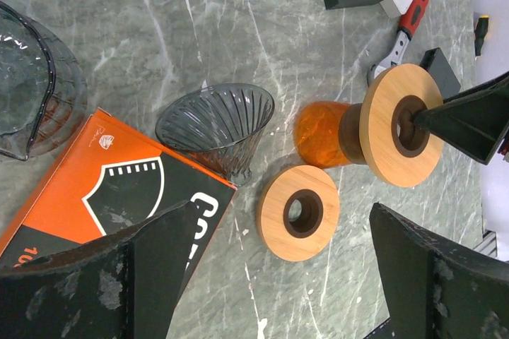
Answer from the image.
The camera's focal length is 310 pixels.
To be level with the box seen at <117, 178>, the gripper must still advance 60 millimetres.
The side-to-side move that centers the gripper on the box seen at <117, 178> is 130 millimetres to the left.
